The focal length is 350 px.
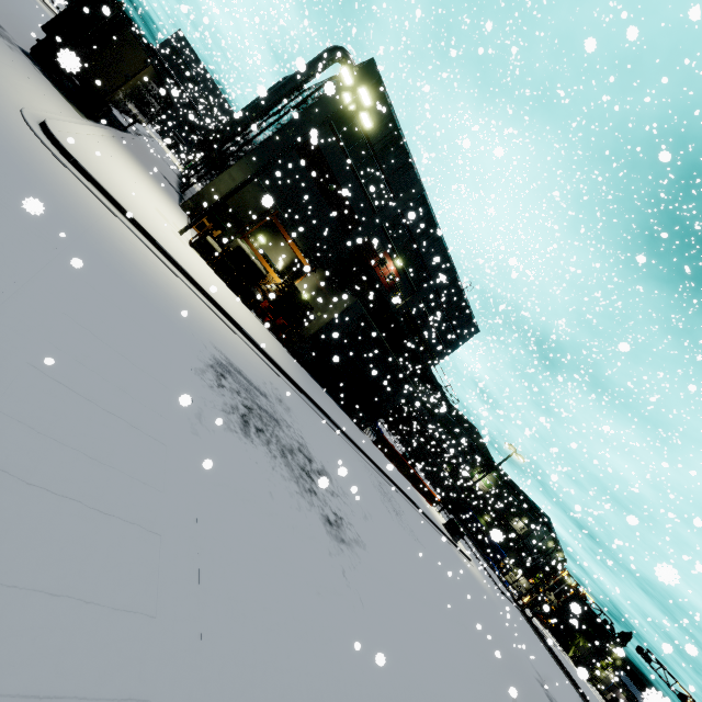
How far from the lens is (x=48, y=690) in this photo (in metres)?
2.20

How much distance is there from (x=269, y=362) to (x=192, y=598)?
11119 mm

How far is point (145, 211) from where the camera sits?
1237 centimetres

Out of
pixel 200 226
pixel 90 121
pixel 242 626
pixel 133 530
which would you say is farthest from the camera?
pixel 200 226

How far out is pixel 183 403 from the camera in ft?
15.5

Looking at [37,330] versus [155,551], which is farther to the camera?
[37,330]

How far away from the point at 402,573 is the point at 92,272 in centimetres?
1131

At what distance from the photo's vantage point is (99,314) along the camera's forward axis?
570 cm

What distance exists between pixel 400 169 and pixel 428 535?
24.7 metres

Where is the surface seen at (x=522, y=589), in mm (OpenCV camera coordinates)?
(35854, 49830, 73312)

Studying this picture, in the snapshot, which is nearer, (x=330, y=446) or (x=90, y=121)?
(x=330, y=446)

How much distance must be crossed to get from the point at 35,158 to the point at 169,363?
19.0 ft

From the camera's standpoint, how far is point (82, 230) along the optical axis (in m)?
7.34

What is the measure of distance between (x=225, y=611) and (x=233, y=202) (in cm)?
2319

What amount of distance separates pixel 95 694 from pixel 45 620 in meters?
0.61

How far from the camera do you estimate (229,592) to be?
13.3ft

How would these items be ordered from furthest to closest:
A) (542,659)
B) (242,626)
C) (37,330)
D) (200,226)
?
(542,659) → (200,226) → (37,330) → (242,626)

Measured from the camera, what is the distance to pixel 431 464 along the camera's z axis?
58.5 m

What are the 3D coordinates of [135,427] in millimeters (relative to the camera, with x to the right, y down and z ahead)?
(-2816, 996, 4586)

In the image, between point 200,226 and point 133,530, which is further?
point 200,226

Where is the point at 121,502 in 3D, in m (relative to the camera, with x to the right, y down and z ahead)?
(-2.36, 1.56, 3.60)

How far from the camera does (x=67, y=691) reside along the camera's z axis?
227 centimetres

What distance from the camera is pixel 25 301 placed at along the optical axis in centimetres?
439
